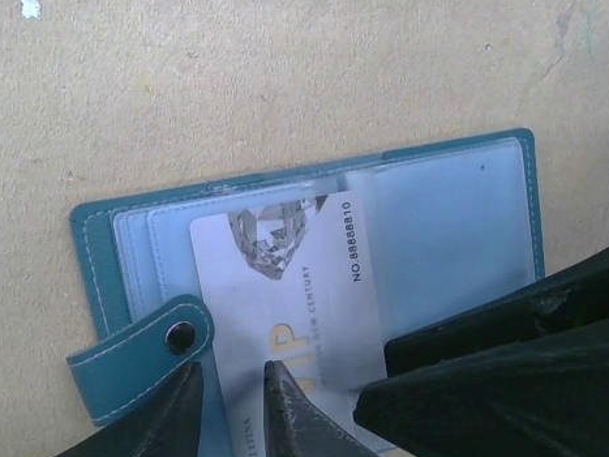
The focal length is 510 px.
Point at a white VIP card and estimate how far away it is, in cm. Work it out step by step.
Pixel: (286, 277)
Edge pixels: (215, 354), (379, 324)
Size in pixels = sqrt((379 - 215)^2 + (354 - 324)^2) = 167 px
Actual size: about 5.4 cm
Distance from the camera = focal length * actual size / size in pixels = 510 * 5.4 / 167 = 16.5 cm
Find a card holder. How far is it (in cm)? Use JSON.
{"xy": [451, 208], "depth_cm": 17.0}
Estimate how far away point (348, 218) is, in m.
0.157
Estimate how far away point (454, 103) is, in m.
0.179
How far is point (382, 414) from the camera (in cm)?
14.1
